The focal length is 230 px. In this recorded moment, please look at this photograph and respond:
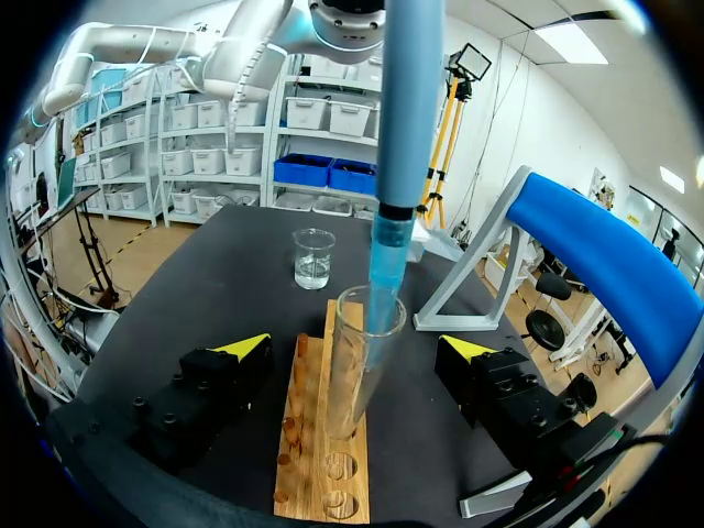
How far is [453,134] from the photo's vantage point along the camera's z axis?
1.619 m

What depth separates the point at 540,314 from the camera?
3.475 feet

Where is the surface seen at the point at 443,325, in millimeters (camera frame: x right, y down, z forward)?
(137, 107, 338)

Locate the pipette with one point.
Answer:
(398, 98)

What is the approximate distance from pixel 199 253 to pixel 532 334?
1.481m

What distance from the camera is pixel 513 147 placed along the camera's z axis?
6.576ft

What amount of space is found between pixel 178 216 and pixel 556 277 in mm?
3100

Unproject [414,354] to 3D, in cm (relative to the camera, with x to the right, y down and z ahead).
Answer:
(8.0, 13.5, 29.5)

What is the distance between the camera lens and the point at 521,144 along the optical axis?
1.973 metres

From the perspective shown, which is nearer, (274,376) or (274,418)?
(274,418)

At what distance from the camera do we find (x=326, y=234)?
0.374 m

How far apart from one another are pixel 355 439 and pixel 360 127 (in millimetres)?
1663

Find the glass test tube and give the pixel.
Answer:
(354, 384)

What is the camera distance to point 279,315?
1.036 feet

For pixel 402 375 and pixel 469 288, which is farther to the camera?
pixel 469 288

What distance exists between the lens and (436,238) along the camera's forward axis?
23.59 inches

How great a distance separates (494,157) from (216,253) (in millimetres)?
2703

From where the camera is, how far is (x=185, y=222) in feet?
6.270

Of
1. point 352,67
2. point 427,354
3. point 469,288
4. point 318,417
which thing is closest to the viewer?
point 318,417

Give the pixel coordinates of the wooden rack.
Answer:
(311,440)
